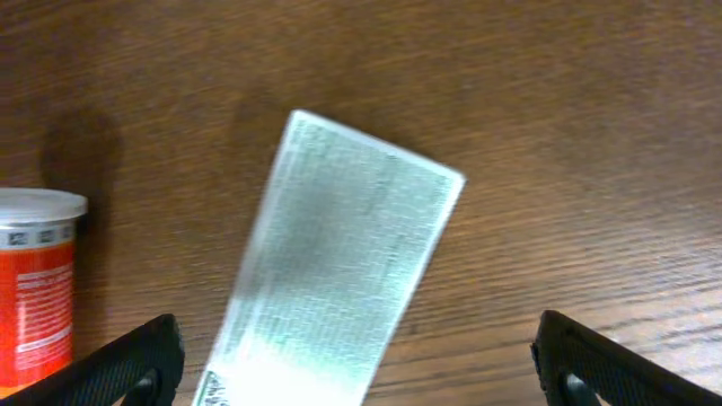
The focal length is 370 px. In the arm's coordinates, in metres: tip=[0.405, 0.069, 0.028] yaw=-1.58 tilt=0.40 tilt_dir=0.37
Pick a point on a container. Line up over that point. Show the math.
Container: pixel (41, 212)
Where the gripper would land: (375, 289)
Error right in the image ≈ -0.115 m
Error up in the image ≈ 0.027 m
Image right, in the arm's axes = (cos(yaw), sin(yaw)) = (cos(-1.58), sin(-1.58)) = (-0.009, -1.000)
Image up, in the arm's axes = (-sin(yaw), cos(yaw)) = (1.000, -0.009)
Move = error right × image right + error up × image up = -0.115 × (-0.009, -1.000) + 0.027 × (1.000, -0.009) = (0.028, 0.115) m
Target = tip + move = (0.405, 0.069) + (0.028, 0.115) = (0.433, 0.184) m
Length of the move = √(0.028² + 0.115²) = 0.118 m
Lined up before the move (within 0.02 m)? 0.118 ≥ 0.02, so no
